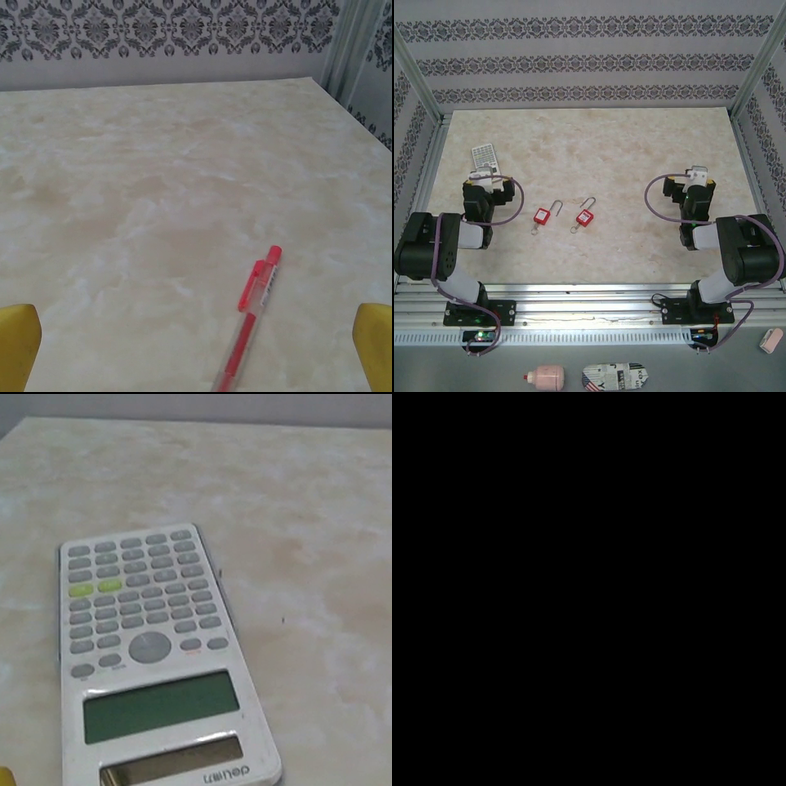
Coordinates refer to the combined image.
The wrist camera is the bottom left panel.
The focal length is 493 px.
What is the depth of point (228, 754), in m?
0.181
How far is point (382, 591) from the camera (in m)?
0.269
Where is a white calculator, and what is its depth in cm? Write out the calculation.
Location: (154, 670)
Endpoints: (61, 698), (241, 651)
Size in pixels = √((241 - 61)² + (698 - 651)²) = 186 px
True size ≈ 7.7 cm
Depth = focal length × true size / size in pixels = 493 × 7.7 / 186 = 20.4 cm
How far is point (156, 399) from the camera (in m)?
0.428
